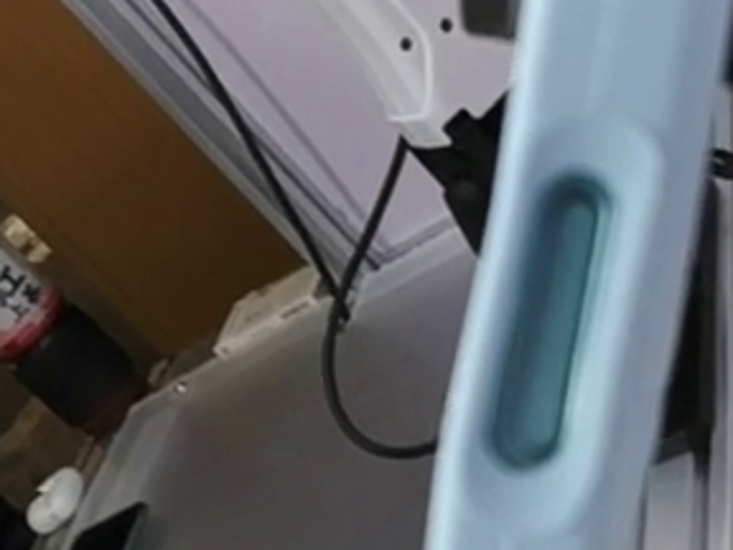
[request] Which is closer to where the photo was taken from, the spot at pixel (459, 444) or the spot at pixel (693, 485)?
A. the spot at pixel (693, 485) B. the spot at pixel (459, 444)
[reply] B
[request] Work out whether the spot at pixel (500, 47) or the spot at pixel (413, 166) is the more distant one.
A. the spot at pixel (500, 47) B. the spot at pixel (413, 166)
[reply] B
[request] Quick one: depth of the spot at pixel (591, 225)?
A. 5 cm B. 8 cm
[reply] B
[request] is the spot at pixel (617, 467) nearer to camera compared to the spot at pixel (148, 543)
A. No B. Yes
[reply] B
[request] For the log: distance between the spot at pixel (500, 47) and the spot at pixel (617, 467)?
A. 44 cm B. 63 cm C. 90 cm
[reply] A
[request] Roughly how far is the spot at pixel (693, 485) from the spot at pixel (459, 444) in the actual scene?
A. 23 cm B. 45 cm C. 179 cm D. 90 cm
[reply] B
